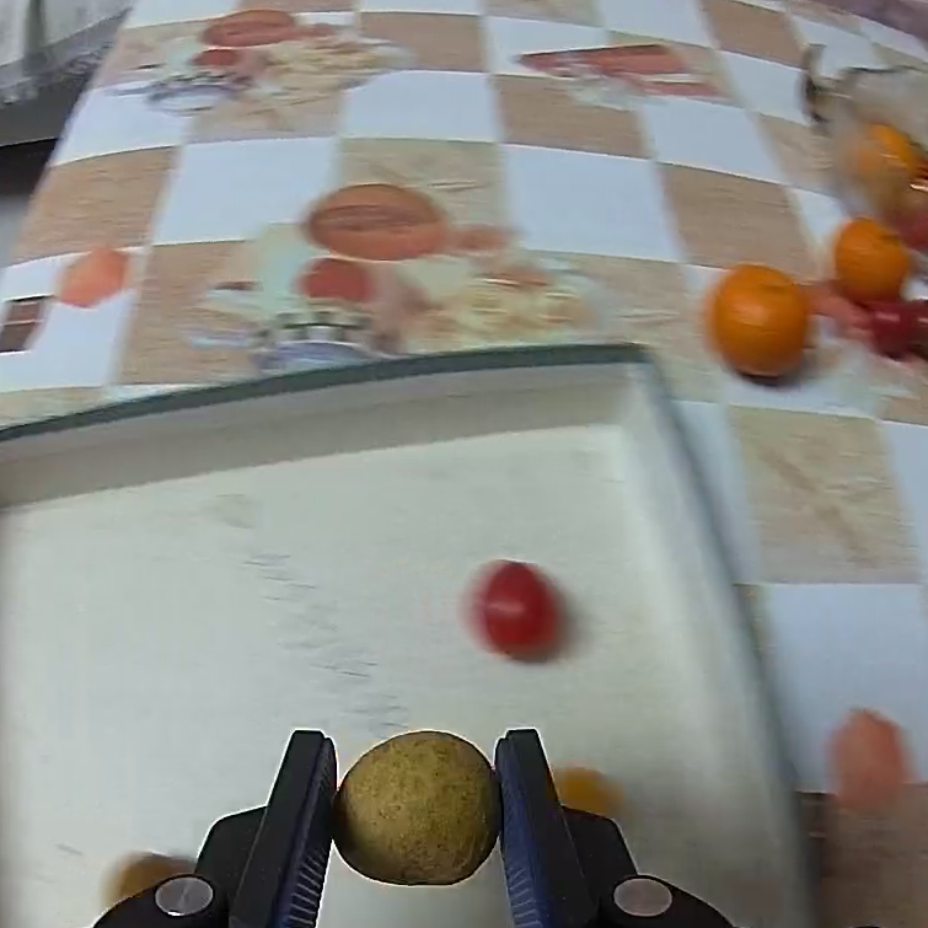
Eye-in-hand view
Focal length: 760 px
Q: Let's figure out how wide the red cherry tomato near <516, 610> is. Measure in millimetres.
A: 21 mm
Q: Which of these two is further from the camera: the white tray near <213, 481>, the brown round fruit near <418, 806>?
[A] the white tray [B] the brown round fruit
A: [A] the white tray
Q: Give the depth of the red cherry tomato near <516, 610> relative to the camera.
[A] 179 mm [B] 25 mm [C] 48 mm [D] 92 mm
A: [A] 179 mm
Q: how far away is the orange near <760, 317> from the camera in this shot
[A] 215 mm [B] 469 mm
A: [A] 215 mm
